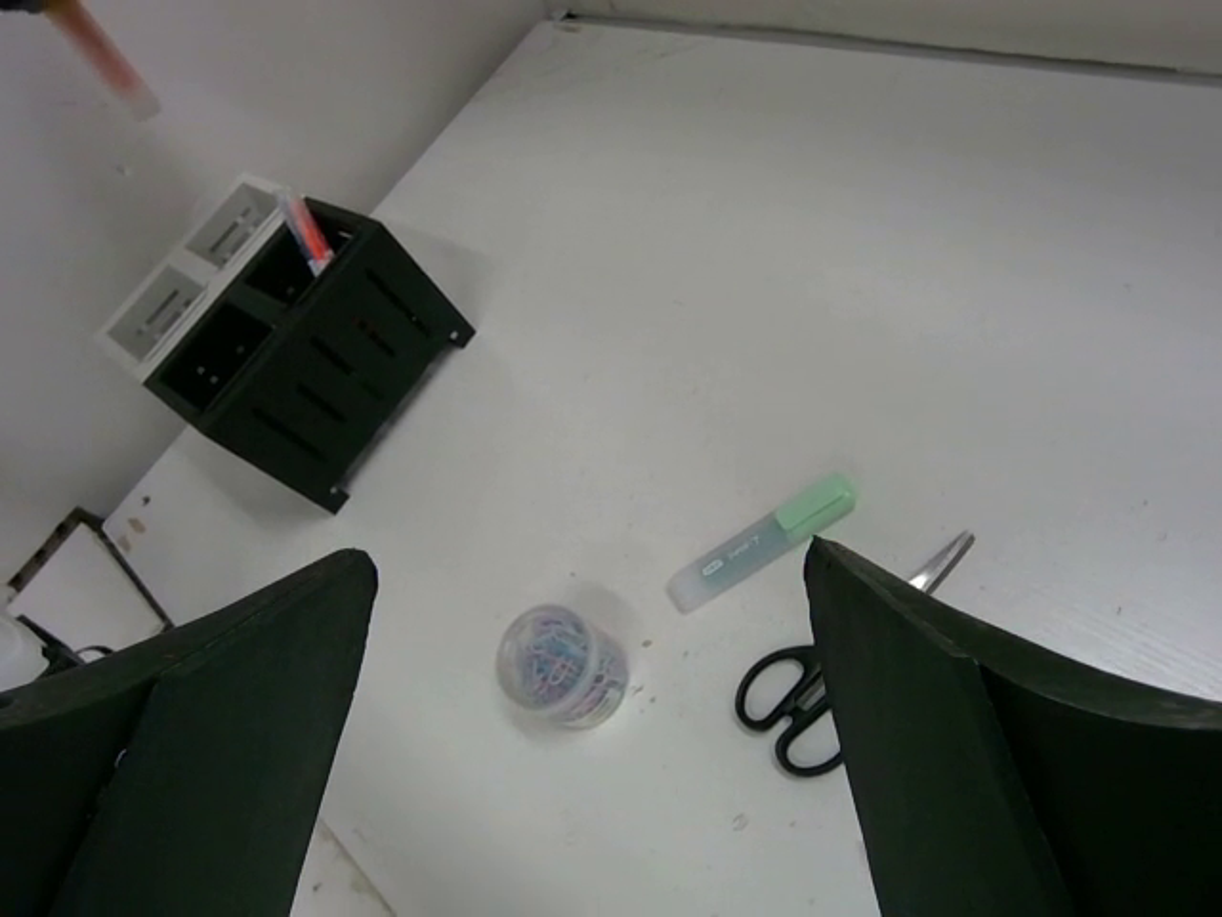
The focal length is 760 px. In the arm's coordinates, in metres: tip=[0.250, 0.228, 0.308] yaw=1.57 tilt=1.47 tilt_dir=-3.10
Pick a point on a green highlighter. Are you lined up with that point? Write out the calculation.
Green highlighter: at (825, 501)
Where the gripper would land if it went straight down: (821, 797)
Error right in the image ≈ 0.029 m
Error up in the image ≈ 0.152 m
Image right, in the arm's axes = (cos(yaw), sin(yaw)) = (cos(1.57), sin(1.57)) = (0.001, 1.000)
Image up, in the arm's axes = (-sin(yaw), cos(yaw)) = (-1.000, 0.001)
Move = error right × image right + error up × image up = 0.029 × (0.001, 1.000) + 0.152 × (-1.000, 0.001) = (-0.152, 0.029) m
Goal = tip + move = (0.250, 0.228) + (-0.152, 0.029) = (0.098, 0.257) m
Distance to move = √((-0.152)² + 0.029²) = 0.155 m
Lined up (within 0.02 m)? 0.155 ≥ 0.02, so no
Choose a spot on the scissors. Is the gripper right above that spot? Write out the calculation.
Scissors: at (804, 705)
Where the gripper would land if it went straight down: (821, 797)
Error right in the image ≈ -0.001 m
Error up in the image ≈ 0.044 m
Image right, in the arm's axes = (cos(yaw), sin(yaw)) = (cos(1.57), sin(1.57)) = (0.001, 1.000)
Image up, in the arm's axes = (-sin(yaw), cos(yaw)) = (-1.000, 0.001)
Move = error right × image right + error up × image up = -0.001 × (0.001, 1.000) + 0.044 × (-1.000, 0.001) = (-0.044, -0.001) m
Goal = tip + move = (0.250, 0.228) + (-0.044, -0.001) = (0.206, 0.227) m
Distance to move = √((-0.044)² + (-0.001)²) = 0.044 m
Lined up (within 0.02 m)? 0.044 ≥ 0.02, so no
